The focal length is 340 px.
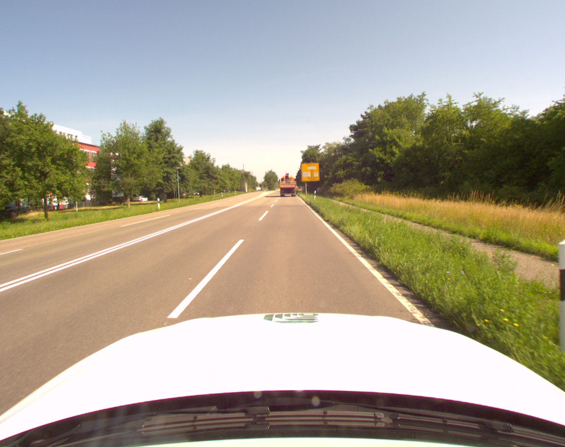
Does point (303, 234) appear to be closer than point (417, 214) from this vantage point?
Yes

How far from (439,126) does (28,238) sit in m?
31.5

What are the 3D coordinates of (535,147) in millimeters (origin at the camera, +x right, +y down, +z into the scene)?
(18593, -5515, 23996)

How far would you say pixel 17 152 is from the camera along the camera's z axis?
85.9 ft

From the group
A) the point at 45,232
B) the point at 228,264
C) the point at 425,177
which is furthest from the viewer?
the point at 425,177

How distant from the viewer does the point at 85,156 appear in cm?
2841

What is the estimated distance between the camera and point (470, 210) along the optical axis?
12298mm

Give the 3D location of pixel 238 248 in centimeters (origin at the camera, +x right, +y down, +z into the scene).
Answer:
(-112, 61, 877)

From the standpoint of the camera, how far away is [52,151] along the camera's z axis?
28.5 m

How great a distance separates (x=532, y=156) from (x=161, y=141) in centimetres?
5101

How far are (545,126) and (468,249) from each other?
28.0 meters

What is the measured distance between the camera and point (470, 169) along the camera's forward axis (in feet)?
93.8

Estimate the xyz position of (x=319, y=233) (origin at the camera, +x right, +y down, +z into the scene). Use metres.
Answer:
(1.23, 0.29, 11.16)

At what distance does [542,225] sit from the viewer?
8.72 meters

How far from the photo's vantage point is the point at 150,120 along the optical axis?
5618 centimetres

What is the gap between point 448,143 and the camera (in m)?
30.3

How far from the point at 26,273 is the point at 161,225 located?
827 cm

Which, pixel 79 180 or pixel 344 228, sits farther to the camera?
pixel 79 180

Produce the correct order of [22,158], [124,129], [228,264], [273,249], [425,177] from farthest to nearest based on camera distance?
[124,129], [425,177], [22,158], [273,249], [228,264]

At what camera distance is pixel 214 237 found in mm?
10958

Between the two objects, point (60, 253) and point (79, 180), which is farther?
point (79, 180)

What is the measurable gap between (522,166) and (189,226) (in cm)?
2565

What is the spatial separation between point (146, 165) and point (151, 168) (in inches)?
34.2
